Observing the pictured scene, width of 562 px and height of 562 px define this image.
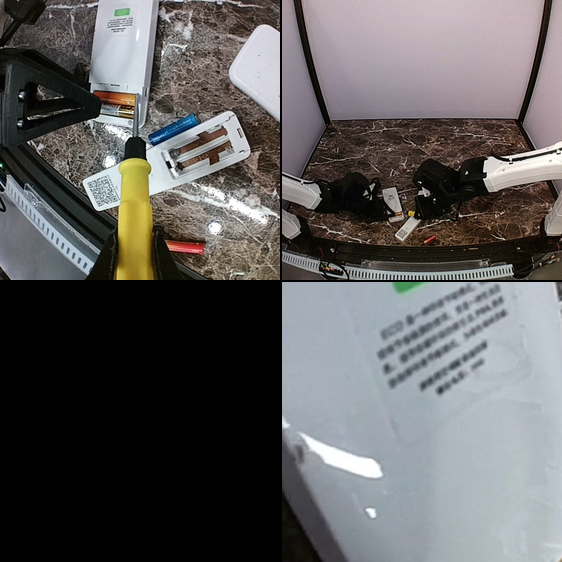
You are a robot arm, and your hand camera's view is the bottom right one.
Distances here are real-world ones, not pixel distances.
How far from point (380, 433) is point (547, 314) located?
37mm

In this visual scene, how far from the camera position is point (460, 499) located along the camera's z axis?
0.076m

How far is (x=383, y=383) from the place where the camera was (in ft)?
0.207

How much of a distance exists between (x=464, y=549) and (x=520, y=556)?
0.61 inches

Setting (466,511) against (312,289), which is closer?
(312,289)

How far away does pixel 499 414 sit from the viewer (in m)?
0.077

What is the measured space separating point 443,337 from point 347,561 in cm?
3.4

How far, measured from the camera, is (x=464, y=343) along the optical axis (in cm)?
7.0

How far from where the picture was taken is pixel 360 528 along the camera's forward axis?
65mm

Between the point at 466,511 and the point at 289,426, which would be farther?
the point at 466,511

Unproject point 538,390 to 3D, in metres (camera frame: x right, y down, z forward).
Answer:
(0.020, -0.005, 0.082)

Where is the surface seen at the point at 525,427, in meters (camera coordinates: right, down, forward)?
(0.017, 0.001, 0.082)

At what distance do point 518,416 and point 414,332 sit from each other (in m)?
0.025

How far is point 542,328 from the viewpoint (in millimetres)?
80

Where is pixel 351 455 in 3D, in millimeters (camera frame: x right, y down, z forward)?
(-9, 4, 63)

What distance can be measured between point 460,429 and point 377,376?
0.055ft

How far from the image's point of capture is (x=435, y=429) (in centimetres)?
7.0

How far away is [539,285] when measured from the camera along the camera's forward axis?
7.8 cm

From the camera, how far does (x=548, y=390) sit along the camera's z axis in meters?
0.084
